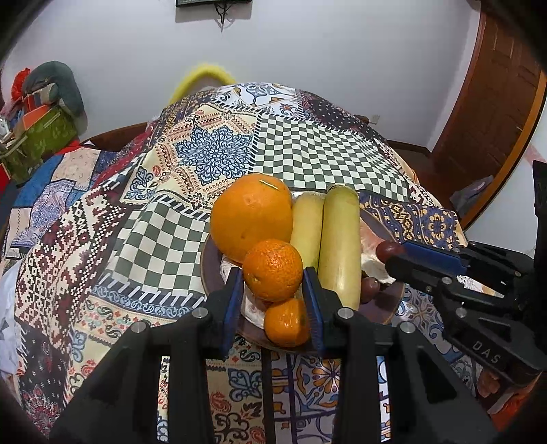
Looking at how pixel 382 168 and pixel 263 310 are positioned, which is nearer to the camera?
pixel 263 310

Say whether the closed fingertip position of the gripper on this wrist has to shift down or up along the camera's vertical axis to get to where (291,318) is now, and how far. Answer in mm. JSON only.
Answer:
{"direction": "down", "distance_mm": 24}

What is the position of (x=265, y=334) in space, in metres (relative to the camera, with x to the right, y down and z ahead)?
(-0.006, 0.080, 0.132)

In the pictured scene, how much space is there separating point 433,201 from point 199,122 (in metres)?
0.454

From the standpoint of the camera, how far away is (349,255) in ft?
0.492

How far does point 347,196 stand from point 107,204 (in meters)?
0.272

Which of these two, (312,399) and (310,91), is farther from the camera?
(310,91)

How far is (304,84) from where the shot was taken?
3.737 feet

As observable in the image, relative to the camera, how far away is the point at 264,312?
0.454ft

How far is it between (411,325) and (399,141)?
6.895 ft

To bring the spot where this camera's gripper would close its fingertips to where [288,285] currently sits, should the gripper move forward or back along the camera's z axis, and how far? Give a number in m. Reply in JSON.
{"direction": "back", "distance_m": 0.021}

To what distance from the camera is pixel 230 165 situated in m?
0.287

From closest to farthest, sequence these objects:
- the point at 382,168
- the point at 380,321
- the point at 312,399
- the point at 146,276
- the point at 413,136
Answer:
the point at 312,399, the point at 380,321, the point at 146,276, the point at 382,168, the point at 413,136

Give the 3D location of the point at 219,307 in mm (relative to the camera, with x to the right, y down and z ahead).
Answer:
(-23, 38, 83)

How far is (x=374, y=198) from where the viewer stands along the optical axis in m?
0.278

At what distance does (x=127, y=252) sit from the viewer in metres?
0.153

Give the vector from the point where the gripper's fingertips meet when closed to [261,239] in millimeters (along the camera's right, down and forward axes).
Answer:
(-9, -21, 12)

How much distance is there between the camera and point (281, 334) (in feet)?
0.372

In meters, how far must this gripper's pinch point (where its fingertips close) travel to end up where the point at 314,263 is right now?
0.041

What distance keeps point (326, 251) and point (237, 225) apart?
6.9 centimetres

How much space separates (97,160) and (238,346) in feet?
2.556

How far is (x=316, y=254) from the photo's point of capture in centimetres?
16.1

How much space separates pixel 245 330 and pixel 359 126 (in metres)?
0.493

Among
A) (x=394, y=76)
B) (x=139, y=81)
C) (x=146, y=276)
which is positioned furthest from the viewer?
(x=394, y=76)

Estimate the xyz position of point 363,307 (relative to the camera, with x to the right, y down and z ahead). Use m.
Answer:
(0.075, 0.074, 0.156)

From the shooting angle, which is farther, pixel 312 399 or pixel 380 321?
pixel 380 321

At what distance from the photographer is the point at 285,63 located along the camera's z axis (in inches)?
39.56
